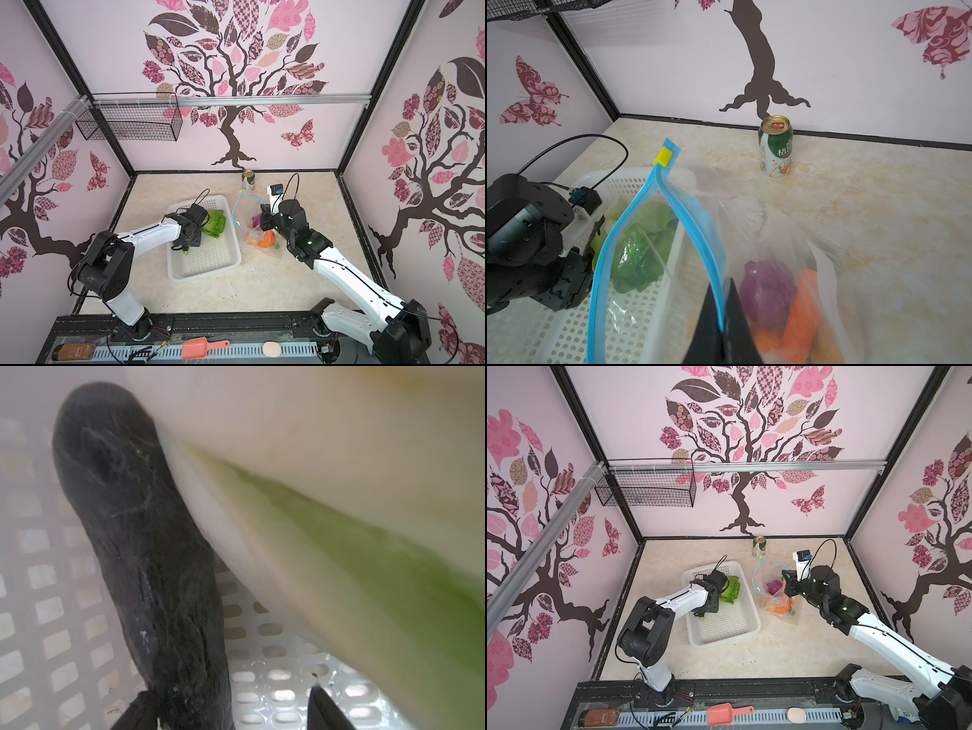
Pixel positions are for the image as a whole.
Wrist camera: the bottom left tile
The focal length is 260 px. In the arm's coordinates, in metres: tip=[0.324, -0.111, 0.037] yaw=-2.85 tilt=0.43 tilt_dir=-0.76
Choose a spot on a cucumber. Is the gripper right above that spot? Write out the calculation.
Cucumber: at (143, 545)
Spot straight below the gripper: (229, 699)
Offset right in the picture ~ -0.020 m
Offset up in the picture ~ 0.055 m
Picture right, in the arm's axes = (cos(yaw), sin(yaw)) = (cos(-2.85), sin(-2.85)) = (-0.958, -0.287)
Picture up, in the arm's axes = (-sin(yaw), cos(yaw)) = (0.287, -0.958)
Move = offset right * picture right + offset up * picture up = -0.020 * (-0.958, -0.287) + 0.055 * (0.287, -0.958) = (0.035, -0.047) m
New position = tip + move = (0.324, -0.111) + (0.035, -0.047) = (0.359, -0.158) m
Length of the move = sqrt(0.035**2 + (-0.047)**2) = 0.059 m
Lined up (within 0.02 m)? 0.059 >= 0.02, so no
